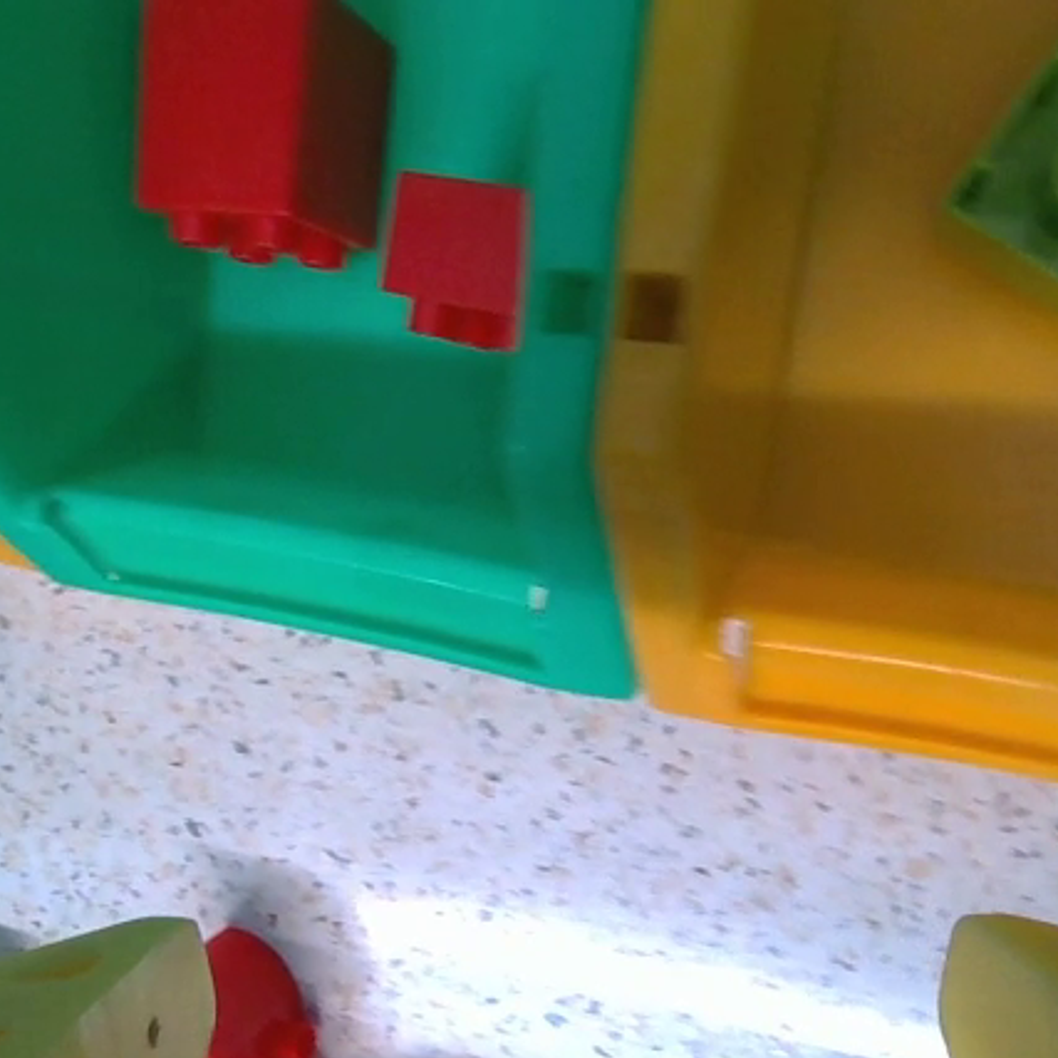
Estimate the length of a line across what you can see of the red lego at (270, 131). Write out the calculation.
True size ≈ 4.4 cm
Endpoints: (138, 125), (386, 137)
Size in pixels = √((386 - 138)² + (137 - 125)²) = 248 px
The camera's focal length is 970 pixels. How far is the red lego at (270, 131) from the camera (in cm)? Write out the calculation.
Distance = focal length · true size / size in pixels = 970 · 4.4 / 248 = 17.2 cm
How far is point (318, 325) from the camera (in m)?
0.198
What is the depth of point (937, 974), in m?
0.180
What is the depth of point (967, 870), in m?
0.175
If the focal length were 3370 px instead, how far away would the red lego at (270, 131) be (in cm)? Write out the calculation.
Distance = focal length · true size / size in pixels = 3370 · 4.4 / 248 = 59.8 cm
